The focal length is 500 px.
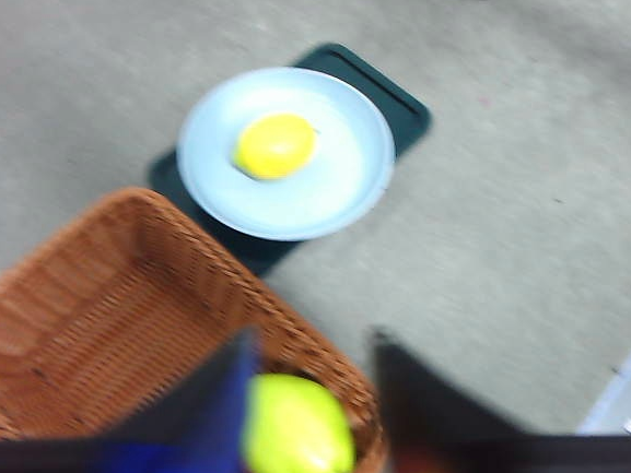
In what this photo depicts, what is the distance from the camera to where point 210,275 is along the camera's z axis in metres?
0.395

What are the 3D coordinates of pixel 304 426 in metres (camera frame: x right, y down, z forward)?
(-0.007, 0.119, 0.308)

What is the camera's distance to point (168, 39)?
22.98 inches

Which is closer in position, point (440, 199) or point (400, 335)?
point (400, 335)

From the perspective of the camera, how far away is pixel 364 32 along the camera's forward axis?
589mm

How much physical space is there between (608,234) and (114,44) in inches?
22.24

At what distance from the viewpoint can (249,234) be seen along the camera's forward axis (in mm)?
448

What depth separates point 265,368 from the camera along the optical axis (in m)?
0.395

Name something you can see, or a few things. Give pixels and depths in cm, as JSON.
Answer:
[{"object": "wicker basket", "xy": [74, 307], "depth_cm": 41.8}, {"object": "light-blue plate", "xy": [337, 187], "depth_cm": 48.2}, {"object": "yellow lemon", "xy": [275, 145], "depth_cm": 44.7}, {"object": "black tray", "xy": [381, 87], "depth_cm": 54.3}, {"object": "green apple", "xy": [293, 433], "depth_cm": 30.7}]

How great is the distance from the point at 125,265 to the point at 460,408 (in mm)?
399

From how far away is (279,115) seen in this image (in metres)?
0.459

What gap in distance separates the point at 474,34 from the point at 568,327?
355 mm

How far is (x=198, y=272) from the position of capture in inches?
15.94

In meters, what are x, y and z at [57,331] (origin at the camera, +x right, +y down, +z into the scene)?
(-0.213, 0.079, 0.411)

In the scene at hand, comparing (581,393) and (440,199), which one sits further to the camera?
(440,199)

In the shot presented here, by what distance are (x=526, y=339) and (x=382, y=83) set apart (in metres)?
0.300

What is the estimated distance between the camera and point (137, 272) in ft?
1.430

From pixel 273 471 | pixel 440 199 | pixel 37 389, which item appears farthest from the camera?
pixel 440 199
